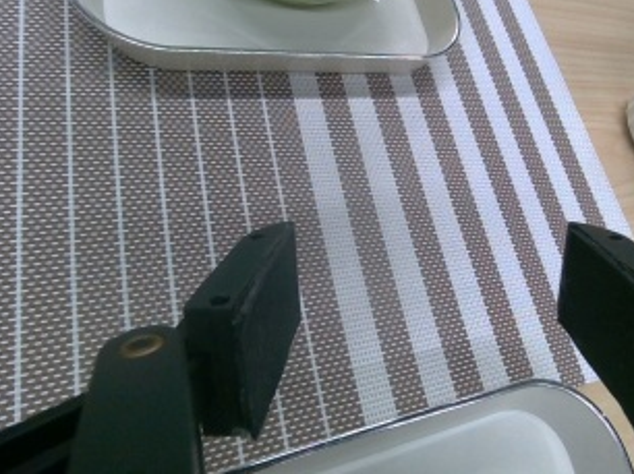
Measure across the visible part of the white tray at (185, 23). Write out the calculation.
Actual size ~ 14.2 cm
Opposite edges: (94, 24), (458, 24)
Size in the image = 458 - 94 = 364 px
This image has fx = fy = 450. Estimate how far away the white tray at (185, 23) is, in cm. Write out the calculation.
Distance from the camera = focal length * actual size / size in the image = 450 * 14.2 / 364 = 17.6 cm
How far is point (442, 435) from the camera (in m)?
0.142
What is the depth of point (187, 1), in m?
0.177
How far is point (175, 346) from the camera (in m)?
0.065
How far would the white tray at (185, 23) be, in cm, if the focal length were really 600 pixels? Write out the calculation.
Distance from the camera = focal length * actual size / size in the image = 600 * 14.2 / 364 = 23.4 cm
